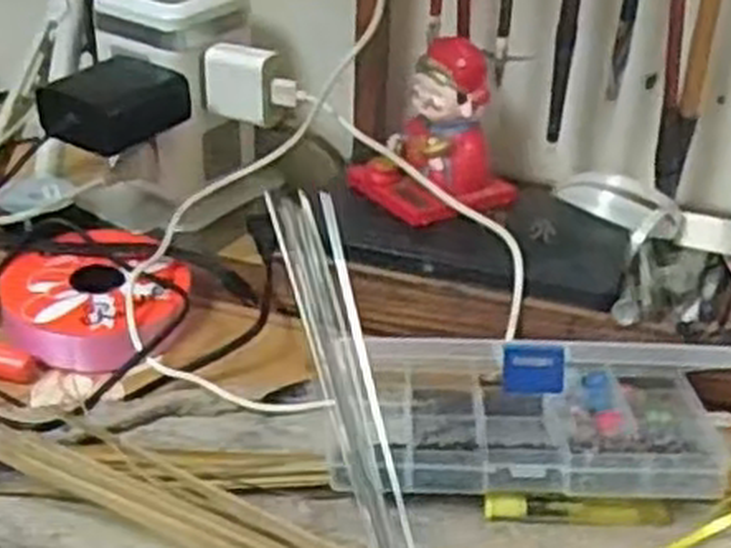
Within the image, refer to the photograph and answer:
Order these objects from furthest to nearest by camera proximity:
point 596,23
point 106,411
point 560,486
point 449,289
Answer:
point 596,23, point 449,289, point 106,411, point 560,486

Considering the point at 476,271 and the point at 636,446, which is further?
the point at 476,271

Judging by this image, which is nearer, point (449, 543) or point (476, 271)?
point (449, 543)

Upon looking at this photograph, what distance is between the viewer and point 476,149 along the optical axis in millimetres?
575

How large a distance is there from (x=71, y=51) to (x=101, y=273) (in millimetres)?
172

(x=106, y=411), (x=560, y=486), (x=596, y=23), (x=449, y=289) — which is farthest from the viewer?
(x=596, y=23)

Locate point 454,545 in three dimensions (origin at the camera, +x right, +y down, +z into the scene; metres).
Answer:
(0.038, 0.117, 0.441)

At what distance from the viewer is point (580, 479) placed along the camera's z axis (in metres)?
0.437

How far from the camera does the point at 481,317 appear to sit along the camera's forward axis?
1.743 feet

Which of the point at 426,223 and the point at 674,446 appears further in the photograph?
the point at 426,223

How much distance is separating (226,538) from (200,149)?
0.294m

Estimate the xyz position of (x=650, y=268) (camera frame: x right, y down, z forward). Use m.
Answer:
(0.159, -0.003, 0.576)

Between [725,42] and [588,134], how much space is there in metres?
0.092

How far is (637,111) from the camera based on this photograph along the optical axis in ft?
2.010

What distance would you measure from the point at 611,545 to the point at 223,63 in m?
0.338

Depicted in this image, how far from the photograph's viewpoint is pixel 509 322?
0.527m

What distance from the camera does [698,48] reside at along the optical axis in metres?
0.558

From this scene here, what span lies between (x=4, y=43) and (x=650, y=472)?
1.857 ft

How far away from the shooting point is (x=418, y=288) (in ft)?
1.783

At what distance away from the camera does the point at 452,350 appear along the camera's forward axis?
0.507 metres

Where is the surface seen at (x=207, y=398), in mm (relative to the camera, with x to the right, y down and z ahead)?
(-79, 62, 507)

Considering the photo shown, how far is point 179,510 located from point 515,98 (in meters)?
0.349

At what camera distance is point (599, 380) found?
50.5 cm
